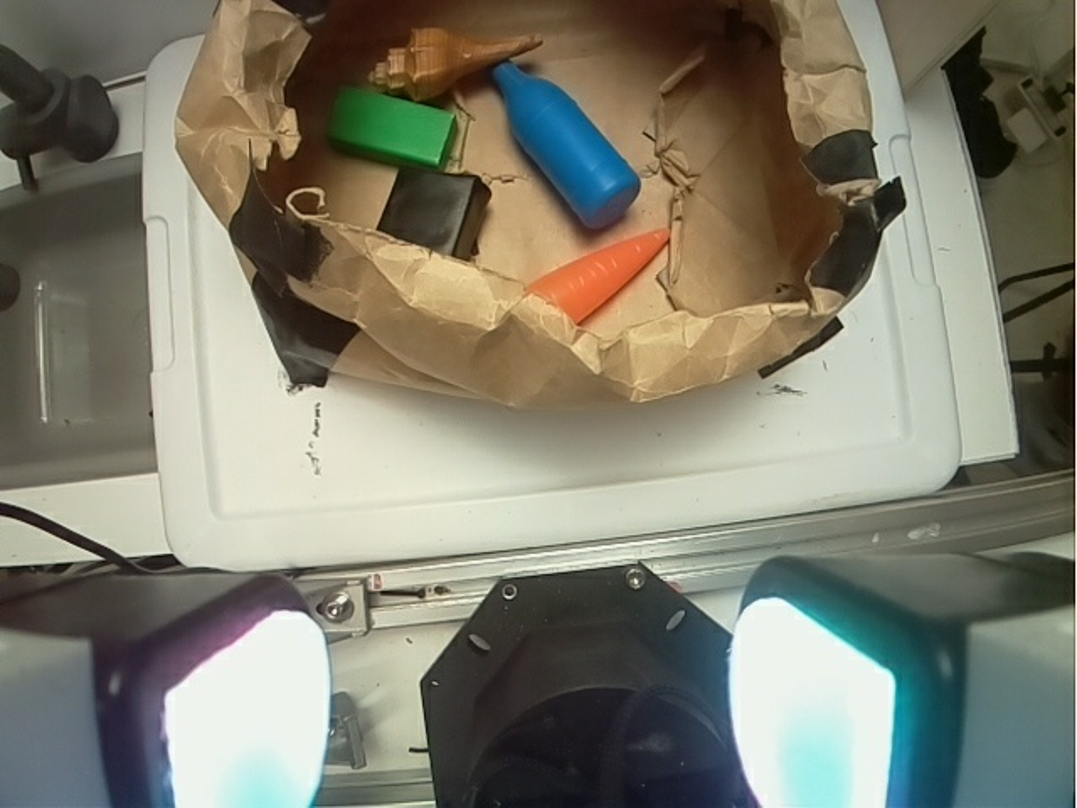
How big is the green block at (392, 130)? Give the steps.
True size ≈ 6.3 cm
Opposite edges: (332, 115), (451, 145)
Size in the image = √((451 - 332)² + (145 - 115)²) = 123 px
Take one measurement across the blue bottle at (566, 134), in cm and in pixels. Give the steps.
True size ≈ 3.1 cm
Opposite edges: (536, 160), (586, 118)
Size in the image = √((586 - 536)² + (160 - 118)²) = 65 px
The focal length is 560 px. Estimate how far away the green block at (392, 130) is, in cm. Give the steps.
Depth = focal length · true size / size in the image = 560 · 6.3 / 123 = 28.7 cm
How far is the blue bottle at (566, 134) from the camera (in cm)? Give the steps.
Depth = focal length · true size / size in the image = 560 · 3.1 / 65 = 26.7 cm
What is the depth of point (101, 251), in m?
0.303
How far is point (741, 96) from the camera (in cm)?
29.0
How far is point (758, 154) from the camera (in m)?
0.288
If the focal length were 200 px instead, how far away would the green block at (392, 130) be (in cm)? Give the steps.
Depth = focal length · true size / size in the image = 200 · 6.3 / 123 = 10.2 cm
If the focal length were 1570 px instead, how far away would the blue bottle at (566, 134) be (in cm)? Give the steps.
Depth = focal length · true size / size in the image = 1570 · 3.1 / 65 = 74.9 cm
